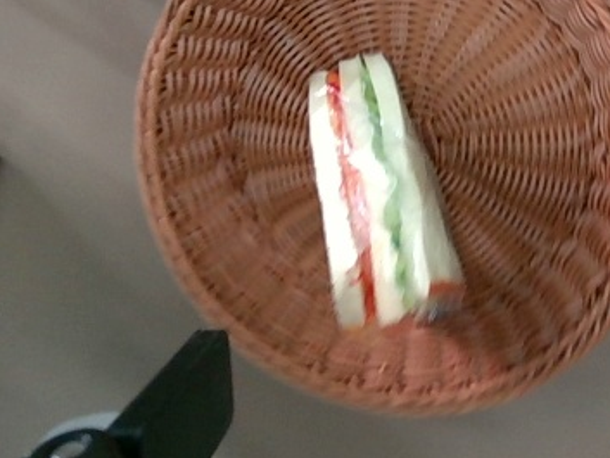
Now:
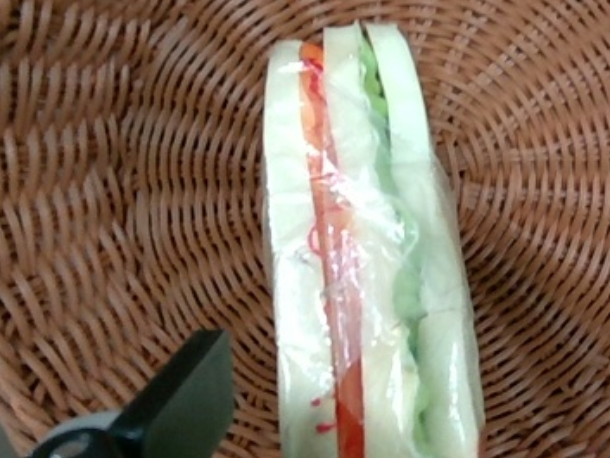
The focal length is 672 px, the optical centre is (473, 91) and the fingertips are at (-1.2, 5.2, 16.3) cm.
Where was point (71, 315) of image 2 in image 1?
[211, 212]
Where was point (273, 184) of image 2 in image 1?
[317, 158]
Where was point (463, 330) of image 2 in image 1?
[426, 228]
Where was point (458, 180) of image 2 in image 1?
[436, 143]
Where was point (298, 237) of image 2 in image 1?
[333, 189]
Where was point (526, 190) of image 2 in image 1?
[480, 144]
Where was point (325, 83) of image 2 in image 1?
[342, 98]
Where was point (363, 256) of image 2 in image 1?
[367, 198]
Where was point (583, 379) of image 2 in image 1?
[537, 258]
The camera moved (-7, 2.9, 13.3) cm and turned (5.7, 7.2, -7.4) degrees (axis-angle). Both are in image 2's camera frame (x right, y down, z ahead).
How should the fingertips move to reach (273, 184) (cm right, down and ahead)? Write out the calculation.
In image 1: (317, 158)
Lens distortion: small
Corrected for the turn = (317, 158) rotated by (-5.7, -7.2, 7.4) degrees = (210, 203)
Parallax in x = 210 - 273 = -63 px
Pixels from centre = 210 - 473 = -263 px
Depth = (focal length * move right - pixels from centre * move ahead) / parallax = (672 * (-7) - (-263) * 13.3) / (-63) = (-4704 - (-3497.9)) / (-63) = -1206.1 / (-63) = 19.1 cm
Right of the camera = (x - centre x) * depth / focal length = (273 - 473) * 19.1 / 672 = -5.7 cm
Down from the camera = (y - centre y) * depth / focal length = (184 - 91) * 19.1 / 672 = 2.6 cm
From the fingertips = (right, down, depth) - fingertips = (-5.7, 2.6, 19.1) - (-1.2, 5.2, 16.3) = (-4.5, -2.6, 2.8) cm
Between the fingers? no
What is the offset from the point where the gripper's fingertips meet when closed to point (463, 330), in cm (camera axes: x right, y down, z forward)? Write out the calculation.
In image 1: (426, 228)
Lens distortion: small
Corrected for the turn = (426, 228) rotated by (-5.7, -7.2, 7.4) degrees = (315, 289)
Parallax in x = 315 - 463 = -148 px
Pixels from centre = 315 - 473 = -158 px
Depth = (focal length * move right - pixels from centre * move ahead) / parallax = (672 * (-7) - (-158) * 13.3) / (-148) = (-4704 - (-2101.4)) / (-148) = -2602.6 / (-148) = 17.6 cm
Right of the camera = (x - centre x) * depth / focal length = (463 - 473) * 17.6 / 672 = -0.3 cm
Down from the camera = (y - centre y) * depth / focal length = (330 - 91) * 17.6 / 672 = 6.3 cm
From the fingertips = (right, down, depth) - fingertips = (-0.3, 6.3, 17.6) - (-1.2, 5.2, 16.3) = (0.9, 1.1, 1.3) cm
Between the fingers? maybe
